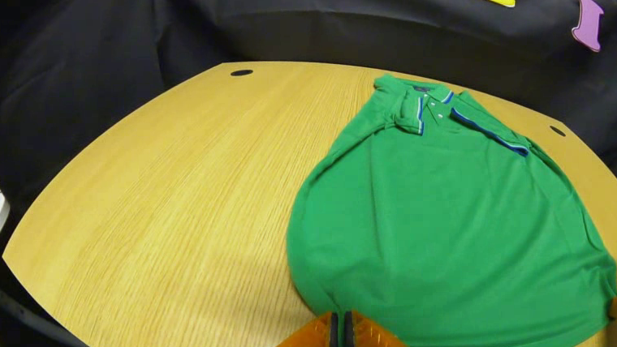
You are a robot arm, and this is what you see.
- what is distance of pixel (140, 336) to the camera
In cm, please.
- 11.9cm.
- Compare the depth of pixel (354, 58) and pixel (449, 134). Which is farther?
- Pixel (354, 58).
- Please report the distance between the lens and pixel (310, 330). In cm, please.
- 10.8cm.
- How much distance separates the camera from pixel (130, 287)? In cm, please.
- 15.1cm.
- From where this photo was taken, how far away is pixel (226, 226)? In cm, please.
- 20.1cm.
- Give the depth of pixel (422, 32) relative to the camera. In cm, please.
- 51.2cm.
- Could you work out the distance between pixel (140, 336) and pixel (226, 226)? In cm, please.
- 12.4cm.
